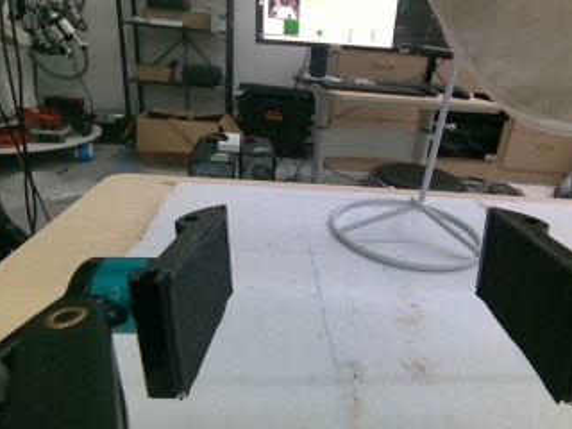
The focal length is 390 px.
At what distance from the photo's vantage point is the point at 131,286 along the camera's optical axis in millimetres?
71

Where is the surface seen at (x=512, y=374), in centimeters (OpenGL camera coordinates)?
(12.1, -8.6, -19.7)

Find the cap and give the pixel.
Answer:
(565,63)

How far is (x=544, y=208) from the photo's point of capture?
1.438 feet

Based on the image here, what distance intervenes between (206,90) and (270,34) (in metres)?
1.664

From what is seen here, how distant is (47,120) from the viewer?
8.062 feet

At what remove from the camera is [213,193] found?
41.2 cm

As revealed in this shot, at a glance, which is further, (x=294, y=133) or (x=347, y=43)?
(x=294, y=133)

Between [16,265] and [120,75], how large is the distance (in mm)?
3158

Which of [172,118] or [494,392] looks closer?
[494,392]

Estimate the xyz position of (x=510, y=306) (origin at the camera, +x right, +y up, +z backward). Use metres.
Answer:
(0.054, -0.022, -0.089)

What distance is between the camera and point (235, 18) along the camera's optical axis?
297.6 cm

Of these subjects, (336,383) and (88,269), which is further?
(336,383)

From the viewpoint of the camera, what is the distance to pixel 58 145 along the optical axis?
239.7 cm

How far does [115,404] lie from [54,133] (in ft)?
9.271

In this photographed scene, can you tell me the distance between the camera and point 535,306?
0.079 m

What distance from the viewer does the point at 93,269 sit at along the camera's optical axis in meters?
0.082

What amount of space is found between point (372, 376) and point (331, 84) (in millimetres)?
1502
